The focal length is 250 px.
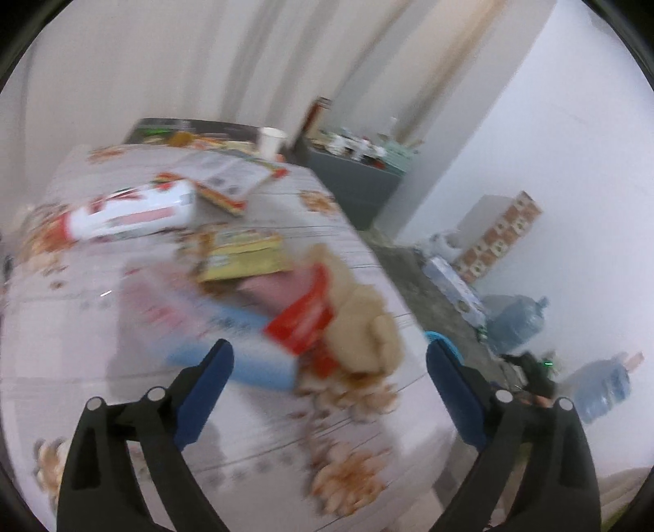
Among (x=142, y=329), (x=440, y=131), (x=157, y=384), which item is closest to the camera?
(x=157, y=384)

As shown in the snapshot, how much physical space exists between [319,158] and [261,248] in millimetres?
778

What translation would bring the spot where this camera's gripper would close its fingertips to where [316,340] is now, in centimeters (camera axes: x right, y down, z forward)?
(-1.0, 3.1, 11.8)

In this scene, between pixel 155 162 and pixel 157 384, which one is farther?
pixel 155 162

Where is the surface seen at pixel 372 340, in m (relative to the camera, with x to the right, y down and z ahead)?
(0.050, 0.070, 0.264)

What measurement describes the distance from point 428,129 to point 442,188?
35.9cm

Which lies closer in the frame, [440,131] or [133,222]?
[133,222]

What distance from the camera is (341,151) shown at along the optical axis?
99.0 centimetres

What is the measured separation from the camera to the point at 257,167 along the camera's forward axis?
440mm

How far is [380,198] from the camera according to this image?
1275 millimetres

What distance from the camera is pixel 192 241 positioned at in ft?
1.00

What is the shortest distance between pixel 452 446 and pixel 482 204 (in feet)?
5.65

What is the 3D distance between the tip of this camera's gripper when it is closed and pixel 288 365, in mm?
112

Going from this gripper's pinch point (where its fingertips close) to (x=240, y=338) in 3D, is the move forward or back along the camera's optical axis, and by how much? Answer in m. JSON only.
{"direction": "forward", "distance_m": 0.089}

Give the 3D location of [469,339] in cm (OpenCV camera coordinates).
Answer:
(82.3, 37.1, 126.0)

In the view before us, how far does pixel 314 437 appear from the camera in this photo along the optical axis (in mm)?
213

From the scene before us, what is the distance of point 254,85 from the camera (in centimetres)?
70.7

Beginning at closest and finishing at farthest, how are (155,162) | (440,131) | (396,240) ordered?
1. (155,162)
2. (440,131)
3. (396,240)

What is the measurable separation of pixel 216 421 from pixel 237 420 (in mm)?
20

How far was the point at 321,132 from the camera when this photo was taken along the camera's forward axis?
3.485 ft

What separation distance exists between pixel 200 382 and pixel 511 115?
1632 mm

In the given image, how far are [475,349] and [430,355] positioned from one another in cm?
145.4

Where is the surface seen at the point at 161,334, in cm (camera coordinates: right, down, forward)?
(-16.9, 6.1, 21.1)

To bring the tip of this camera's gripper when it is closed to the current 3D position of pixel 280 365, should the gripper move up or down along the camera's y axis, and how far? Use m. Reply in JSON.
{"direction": "down", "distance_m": 0.049}

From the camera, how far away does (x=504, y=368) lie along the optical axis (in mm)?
1256

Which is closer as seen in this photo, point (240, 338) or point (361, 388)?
point (240, 338)

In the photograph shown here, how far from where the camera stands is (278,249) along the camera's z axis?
30.6 cm
